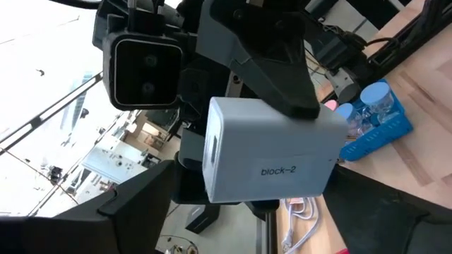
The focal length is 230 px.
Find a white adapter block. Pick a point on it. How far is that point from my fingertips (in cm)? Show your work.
Where the fingertips would meet: at (249, 169), depth ≈ 11.0 cm
White adapter block: at (265, 151), depth ≈ 8.7 cm
Ahead = object depth - fingertip depth = 8.7 - 11.0 = -2.3 cm
Right of the fingertips ≈ 0.4 cm
Down from the fingertips ≈ -1.1 cm
Distance = √(ahead² + right² + down²) = √((-2.3)² + 0.4² + (-1.1)²) = 2.6 cm
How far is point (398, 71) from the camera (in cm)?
50.4
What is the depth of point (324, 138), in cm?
9.0
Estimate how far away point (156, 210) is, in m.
0.086
